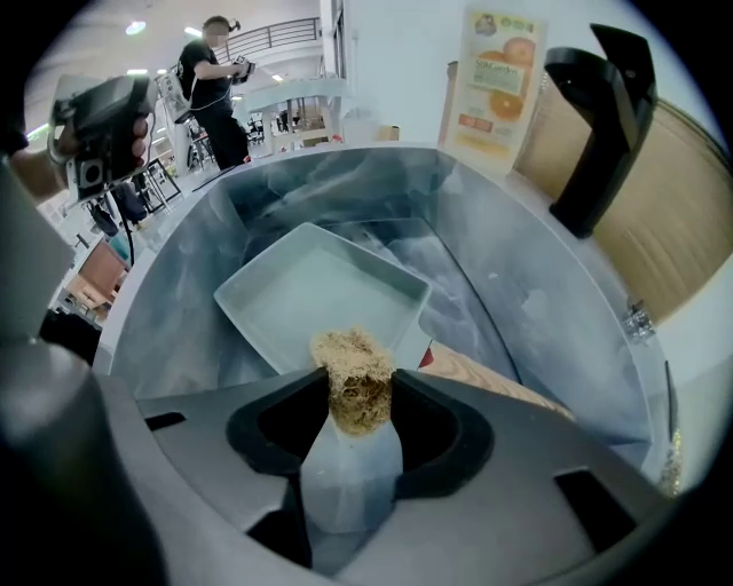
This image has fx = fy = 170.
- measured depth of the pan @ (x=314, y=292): 21.2 cm
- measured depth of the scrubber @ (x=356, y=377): 8.5 cm
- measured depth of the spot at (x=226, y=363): 15.8 cm
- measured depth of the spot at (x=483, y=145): 15.0 cm
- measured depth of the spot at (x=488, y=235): 17.5 cm
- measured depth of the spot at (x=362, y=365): 9.0 cm
